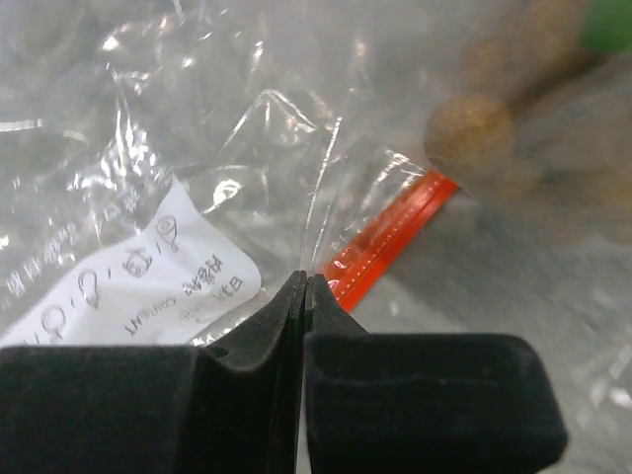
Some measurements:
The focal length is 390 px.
the red strip near [390, 237] depth from viewpoint: 0.159 m
straight-line distance the red strip near [390, 237] to the white label near [138, 286]: 0.103 m
camera range to the white label near [138, 286]: 0.153 m
depth at the surface at [127, 146]: 0.158 m
camera-to-surface at [548, 303] distance: 0.164 m
distant one of the surface at [450, 350], the surface at [267, 130]: The surface at [267, 130]
lens-to-surface at [355, 44] distance: 0.164 m
